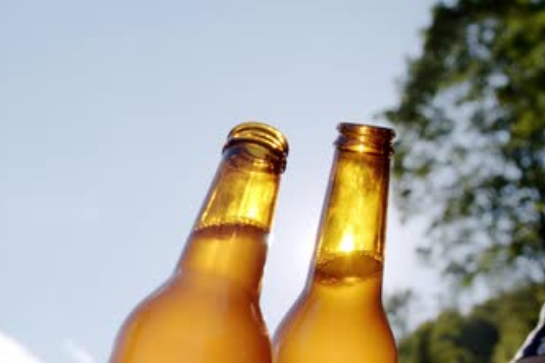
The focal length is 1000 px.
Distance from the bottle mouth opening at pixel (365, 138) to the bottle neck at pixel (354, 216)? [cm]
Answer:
4.5 cm
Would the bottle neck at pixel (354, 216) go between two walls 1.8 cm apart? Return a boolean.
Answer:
false
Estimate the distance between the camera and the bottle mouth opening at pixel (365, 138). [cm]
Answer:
50.2 cm
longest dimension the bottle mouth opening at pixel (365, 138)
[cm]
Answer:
2.6 cm
